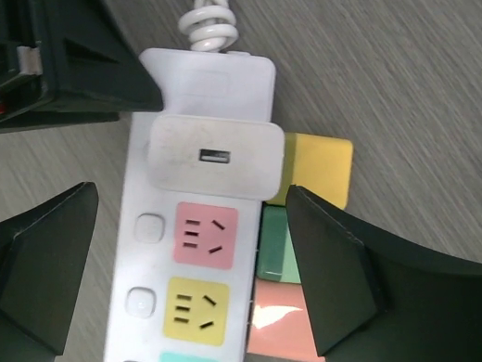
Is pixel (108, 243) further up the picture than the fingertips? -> No.
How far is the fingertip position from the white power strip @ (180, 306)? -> Close to 87 millimeters.
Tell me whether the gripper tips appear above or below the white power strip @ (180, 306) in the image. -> In the image, the gripper tips are above the white power strip @ (180, 306).
